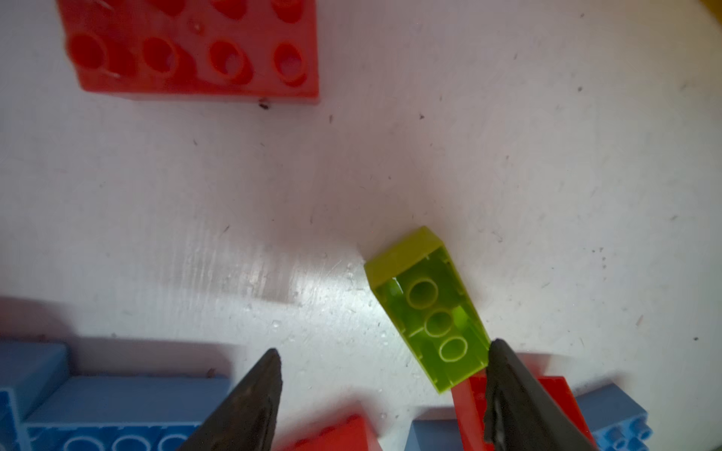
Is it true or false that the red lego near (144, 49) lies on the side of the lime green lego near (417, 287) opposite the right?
true
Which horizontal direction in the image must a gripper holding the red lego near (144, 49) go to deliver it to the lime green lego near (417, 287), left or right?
right
